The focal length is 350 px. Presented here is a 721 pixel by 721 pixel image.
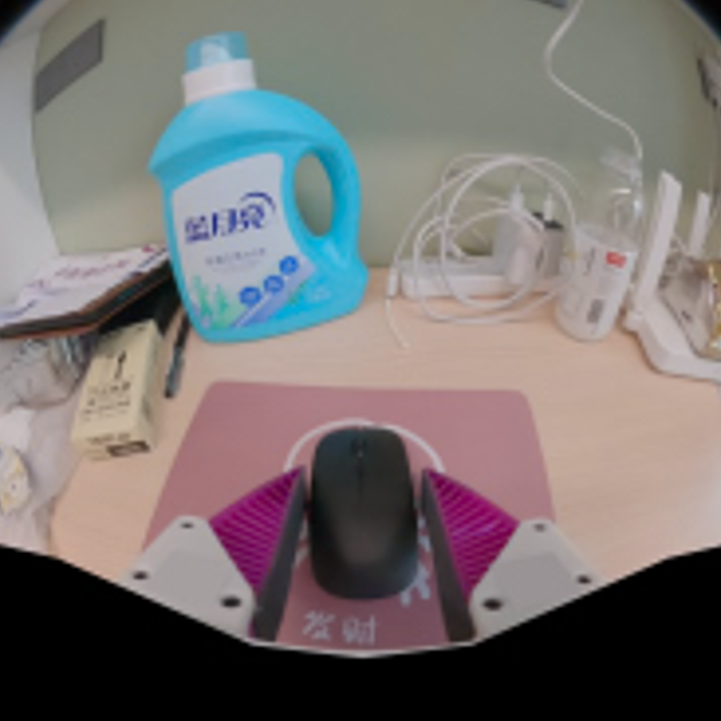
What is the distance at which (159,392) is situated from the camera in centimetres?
27.1

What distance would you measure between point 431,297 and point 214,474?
26.2 cm

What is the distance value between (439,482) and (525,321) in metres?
0.240

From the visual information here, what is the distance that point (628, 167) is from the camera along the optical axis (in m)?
0.176

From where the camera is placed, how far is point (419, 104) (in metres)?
0.269

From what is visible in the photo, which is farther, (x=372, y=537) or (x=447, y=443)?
(x=447, y=443)

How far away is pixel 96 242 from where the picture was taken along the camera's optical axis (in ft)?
1.231

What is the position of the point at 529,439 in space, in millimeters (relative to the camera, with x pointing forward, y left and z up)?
(220, -120, -57)

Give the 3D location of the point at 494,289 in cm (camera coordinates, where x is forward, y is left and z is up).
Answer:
(33.8, -14.1, 7.4)

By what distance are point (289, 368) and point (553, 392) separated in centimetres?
22.2

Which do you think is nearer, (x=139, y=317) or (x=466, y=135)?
(x=466, y=135)

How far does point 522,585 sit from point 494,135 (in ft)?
1.230

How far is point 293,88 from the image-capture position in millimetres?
260

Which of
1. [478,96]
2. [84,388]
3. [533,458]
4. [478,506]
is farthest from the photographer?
[478,96]

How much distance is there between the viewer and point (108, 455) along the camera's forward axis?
216mm

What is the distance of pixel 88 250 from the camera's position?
1.255ft

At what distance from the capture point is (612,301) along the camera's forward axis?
24.6cm

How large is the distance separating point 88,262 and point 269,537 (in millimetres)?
483

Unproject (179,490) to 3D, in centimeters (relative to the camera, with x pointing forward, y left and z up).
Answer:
(20.3, 12.6, -9.2)

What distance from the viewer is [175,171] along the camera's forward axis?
0.203 metres

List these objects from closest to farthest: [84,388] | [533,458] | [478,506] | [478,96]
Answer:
[478,506], [533,458], [84,388], [478,96]

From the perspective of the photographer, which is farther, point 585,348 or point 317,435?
point 585,348

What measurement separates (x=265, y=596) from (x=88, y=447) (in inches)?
9.17
